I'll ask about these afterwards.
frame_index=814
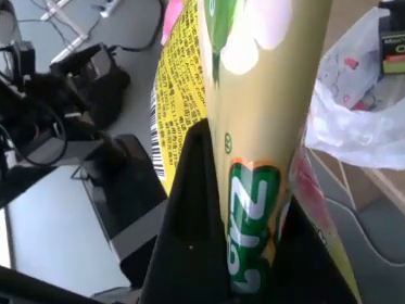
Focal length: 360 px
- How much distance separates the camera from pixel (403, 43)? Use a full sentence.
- Pixel (403, 43) lies at roughly 49.5 cm from the camera.
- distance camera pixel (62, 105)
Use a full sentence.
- The camera sees pixel (62, 105) at a depth of 59.0 cm.
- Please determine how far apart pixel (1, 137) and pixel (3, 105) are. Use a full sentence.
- Taking depth into account, pixel (1, 137) and pixel (3, 105) are 5.9 cm apart.
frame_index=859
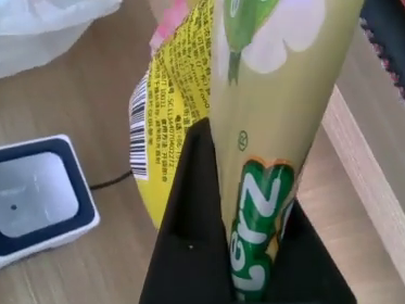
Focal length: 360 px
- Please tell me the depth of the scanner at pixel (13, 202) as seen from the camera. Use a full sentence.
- From the viewpoint of this photo, the scanner at pixel (13, 202) is 26.2 cm away.
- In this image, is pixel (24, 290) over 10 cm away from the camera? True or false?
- true
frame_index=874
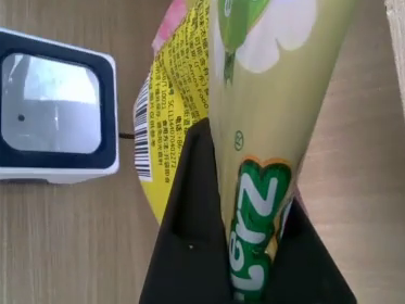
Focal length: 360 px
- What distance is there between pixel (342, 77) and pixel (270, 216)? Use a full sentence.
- Between pixel (342, 77) and pixel (270, 216), the distance is 40.4 cm.
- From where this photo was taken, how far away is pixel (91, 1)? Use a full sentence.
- Along the camera's viewing axis, pixel (91, 1) is 31.7 cm out.
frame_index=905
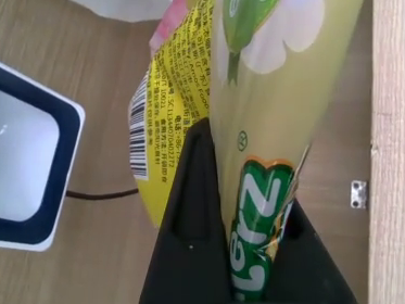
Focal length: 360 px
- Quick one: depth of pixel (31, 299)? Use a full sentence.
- The distance between the lens and pixel (31, 299) is 25.0 cm.
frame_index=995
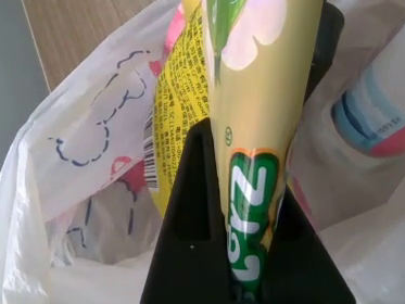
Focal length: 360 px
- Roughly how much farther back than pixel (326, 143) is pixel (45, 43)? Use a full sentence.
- Relative to the camera, pixel (45, 43) is deeper than pixel (326, 143) by 5.3 cm.
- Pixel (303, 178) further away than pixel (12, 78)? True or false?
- false
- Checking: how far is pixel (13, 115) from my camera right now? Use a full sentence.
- From the lens, pixel (13, 115) is about 96.4 cm away.
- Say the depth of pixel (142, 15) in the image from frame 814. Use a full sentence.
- The camera is separated from pixel (142, 15) in the image from frame 814 by 222.1 cm.
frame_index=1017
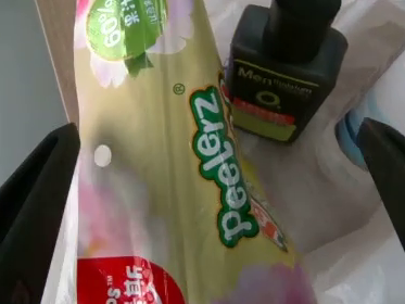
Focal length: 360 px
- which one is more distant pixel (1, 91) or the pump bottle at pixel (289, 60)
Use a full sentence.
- Measured from the camera, the farther of pixel (1, 91) and the pump bottle at pixel (289, 60) is pixel (1, 91).
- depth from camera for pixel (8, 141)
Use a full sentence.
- The camera sees pixel (8, 141) at a depth of 95.5 cm.
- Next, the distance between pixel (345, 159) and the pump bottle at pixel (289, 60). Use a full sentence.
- distance from pixel (345, 159) to the pump bottle at pixel (289, 60) is roughly 9.5 cm
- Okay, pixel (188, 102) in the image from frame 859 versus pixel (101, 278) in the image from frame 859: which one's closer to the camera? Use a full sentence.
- In the depth comparison of pixel (188, 102) in the image from frame 859 and pixel (101, 278) in the image from frame 859, the closer one is pixel (188, 102) in the image from frame 859.
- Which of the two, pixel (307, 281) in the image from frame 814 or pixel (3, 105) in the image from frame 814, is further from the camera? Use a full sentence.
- For pixel (307, 281) in the image from frame 814 versus pixel (3, 105) in the image from frame 814, the deeper object is pixel (3, 105) in the image from frame 814.
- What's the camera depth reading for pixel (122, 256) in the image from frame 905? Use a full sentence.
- The estimated depth of pixel (122, 256) in the image from frame 905 from the camera is 33.8 cm.
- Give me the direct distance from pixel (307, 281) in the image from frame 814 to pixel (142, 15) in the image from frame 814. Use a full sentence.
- The real-world distance between pixel (307, 281) in the image from frame 814 and pixel (142, 15) in the image from frame 814 is approximately 236.2 cm.
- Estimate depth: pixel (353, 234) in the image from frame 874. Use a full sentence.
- The scene depth at pixel (353, 234) in the image from frame 874 is 41.1 cm.
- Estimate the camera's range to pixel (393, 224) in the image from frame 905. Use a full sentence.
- In camera coordinates, pixel (393, 224) in the image from frame 905 has a depth of 28.6 cm.
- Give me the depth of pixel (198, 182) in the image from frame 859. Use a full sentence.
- From the lens, pixel (198, 182) in the image from frame 859 is about 9.1 cm away.
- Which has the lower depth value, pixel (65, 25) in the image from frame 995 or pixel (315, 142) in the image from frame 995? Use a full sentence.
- Between pixel (315, 142) in the image from frame 995 and pixel (65, 25) in the image from frame 995, the nearer to the camera turns out to be pixel (315, 142) in the image from frame 995.
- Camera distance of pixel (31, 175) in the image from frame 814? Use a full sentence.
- Pixel (31, 175) in the image from frame 814 appears at a camera distance of 62.7 cm.
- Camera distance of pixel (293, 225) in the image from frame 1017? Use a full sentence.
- The camera sees pixel (293, 225) in the image from frame 1017 at a depth of 22.5 cm.
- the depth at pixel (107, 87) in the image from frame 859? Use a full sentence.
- The camera sees pixel (107, 87) in the image from frame 859 at a depth of 44.6 cm.
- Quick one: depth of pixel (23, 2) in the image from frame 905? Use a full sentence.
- Relative to the camera, pixel (23, 2) in the image from frame 905 sits at a depth of 23.8 cm.
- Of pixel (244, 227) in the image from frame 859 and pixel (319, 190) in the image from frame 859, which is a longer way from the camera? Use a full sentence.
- Out of pixel (244, 227) in the image from frame 859 and pixel (319, 190) in the image from frame 859, the one further from the camera is pixel (319, 190) in the image from frame 859.
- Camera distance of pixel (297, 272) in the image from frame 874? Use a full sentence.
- The camera is separated from pixel (297, 272) in the image from frame 874 by 7.4 cm.
